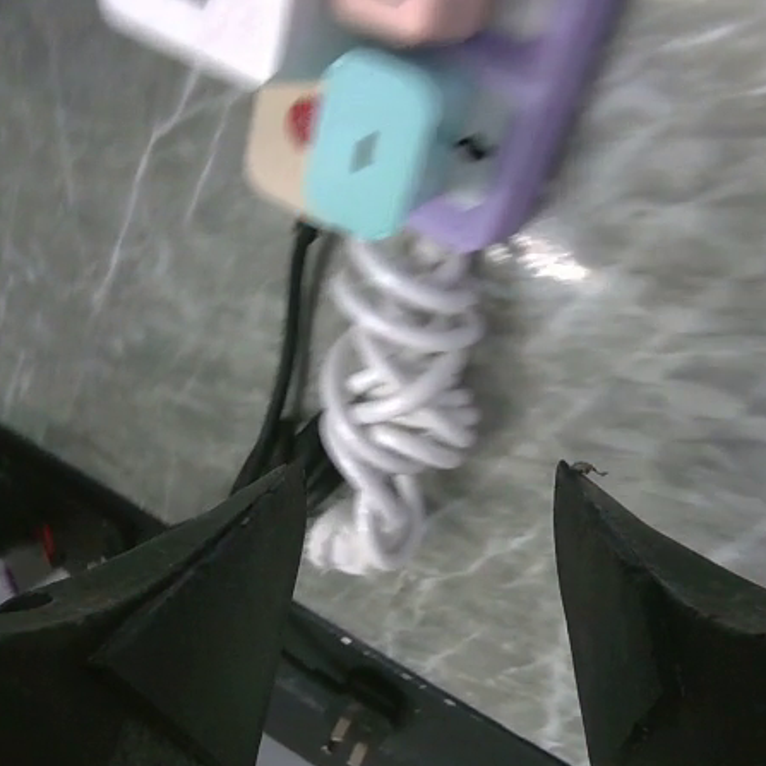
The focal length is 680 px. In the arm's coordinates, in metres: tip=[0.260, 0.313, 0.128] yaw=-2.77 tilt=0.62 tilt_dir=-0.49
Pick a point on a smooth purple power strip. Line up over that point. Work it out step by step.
Smooth purple power strip: pixel (542, 74)
Spot straight below the gripper: (572, 331)
Gap right in the image: about -0.006 m
Gap up in the image: about 0.084 m
Image right, in the arm's axes = (cos(yaw), sin(yaw)) = (cos(-2.77), sin(-2.77)) = (-0.932, -0.363)
Image up, in the arm's axes = (-sin(yaw), cos(yaw)) = (0.363, -0.932)
Move = gap right * image right + gap up * image up = -0.006 * (-0.932, -0.363) + 0.084 * (0.363, -0.932) = (0.036, -0.076) m
Target = tip + move = (0.260, 0.313) + (0.036, -0.076) = (0.296, 0.237) m
Length of the move = sqrt(0.036^2 + (-0.076)^2) = 0.084 m
Lined up to begin with (within 0.02 m)? 0.084 >= 0.02, so no
